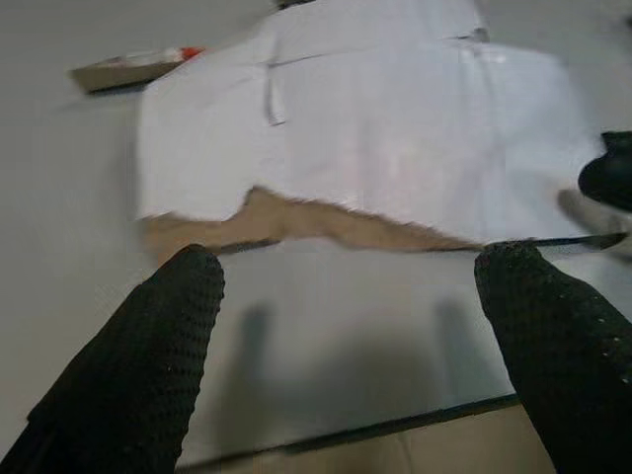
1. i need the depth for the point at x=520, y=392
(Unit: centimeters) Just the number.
7.8
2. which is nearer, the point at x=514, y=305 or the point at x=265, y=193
point at x=514, y=305
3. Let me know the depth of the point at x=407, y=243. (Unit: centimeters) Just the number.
18.3
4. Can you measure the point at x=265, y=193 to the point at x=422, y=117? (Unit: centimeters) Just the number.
8.3
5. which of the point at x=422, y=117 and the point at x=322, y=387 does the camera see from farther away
point at x=422, y=117
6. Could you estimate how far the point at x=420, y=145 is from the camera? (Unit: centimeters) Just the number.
18.6
